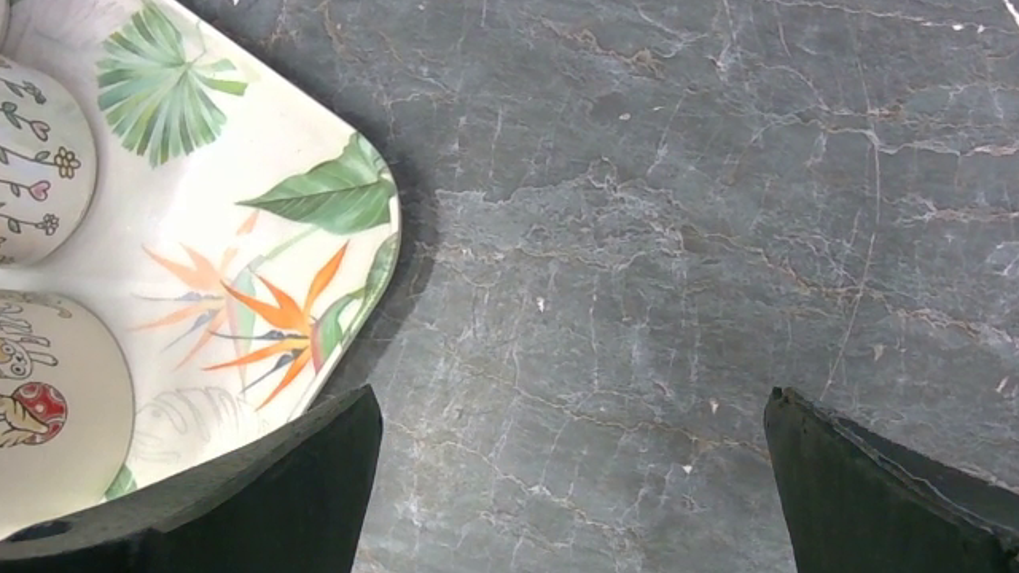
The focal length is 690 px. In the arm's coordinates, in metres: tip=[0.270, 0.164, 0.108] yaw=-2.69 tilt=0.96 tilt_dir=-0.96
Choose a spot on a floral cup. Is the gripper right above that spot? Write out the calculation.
Floral cup: pixel (2, 169)
Where the gripper would land: (632, 384)
Offset right in the image ≈ -0.224 m
Offset up in the image ≈ 0.079 m
Image right, in the arm's axes = (cos(yaw), sin(yaw)) = (cos(-2.69), sin(-2.69)) = (-0.900, -0.436)
Image up, in the arm's axes = (-sin(yaw), cos(yaw)) = (0.436, -0.900)
Move = offset right × image right + offset up × image up = -0.224 × (-0.900, -0.436) + 0.079 × (0.436, -0.900) = (0.236, 0.027) m
Goal = tip + move = (0.270, 0.164) + (0.236, 0.027) = (0.506, 0.191) m
Distance to move = √(0.236² + 0.027²) = 0.238 m
Lined up (within 0.02 m)? 0.238 ≥ 0.02, so no
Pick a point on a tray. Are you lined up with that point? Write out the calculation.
Tray: pixel (226, 258)
Where the gripper would land: (632, 384)
Offset right in the image ≈ -0.166 m
Offset up in the image ≈ 0.050 m
Image right, in the arm's axes = (cos(yaw), sin(yaw)) = (cos(-2.69), sin(-2.69)) = (-0.900, -0.436)
Image up, in the arm's axes = (-sin(yaw), cos(yaw)) = (0.436, -0.900)
Move = offset right × image right + offset up × image up = -0.166 × (-0.900, -0.436) + 0.050 × (0.436, -0.900) = (0.171, 0.027) m
Goal = tip + move = (0.270, 0.164) + (0.171, 0.027) = (0.441, 0.191) m
Distance to move = √(0.171² + 0.027²) = 0.173 m
Lined up (within 0.02 m)? 0.173 ≥ 0.02, so no
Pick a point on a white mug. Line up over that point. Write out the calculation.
White mug: pixel (21, 409)
Where the gripper would land: (632, 384)
Offset right in the image ≈ -0.207 m
Offset up in the image ≈ -0.008 m
Image right, in the arm's axes = (cos(yaw), sin(yaw)) = (cos(-2.69), sin(-2.69)) = (-0.900, -0.436)
Image up, in the arm's axes = (-sin(yaw), cos(yaw)) = (0.436, -0.900)
Move = offset right × image right + offset up × image up = -0.207 × (-0.900, -0.436) + (-0.008) × (0.436, -0.900) = (0.183, 0.097) m
Goal = tip + move = (0.270, 0.164) + (0.183, 0.097) = (0.453, 0.261) m
Distance to move = √(0.183² + 0.097²) = 0.207 m
Lined up already (within 0.02 m)? 0.207 ≥ 0.02, so no
